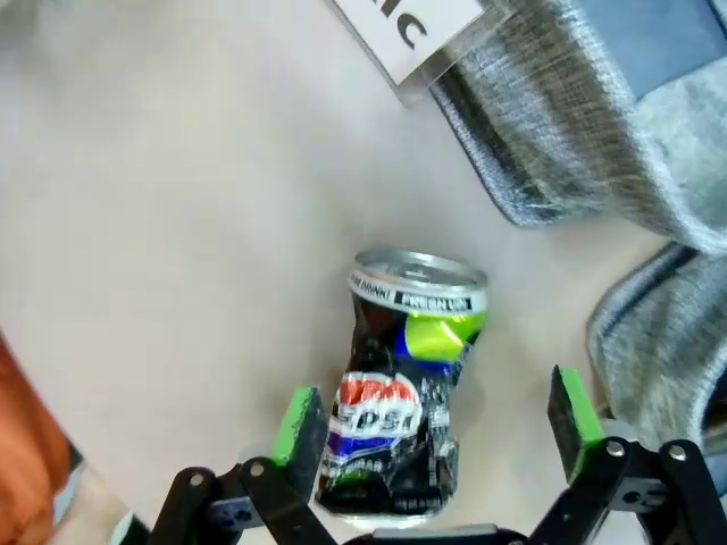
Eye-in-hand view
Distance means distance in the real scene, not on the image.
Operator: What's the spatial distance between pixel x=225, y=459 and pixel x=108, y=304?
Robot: Just about 0.11 meters.
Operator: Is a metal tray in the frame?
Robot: no
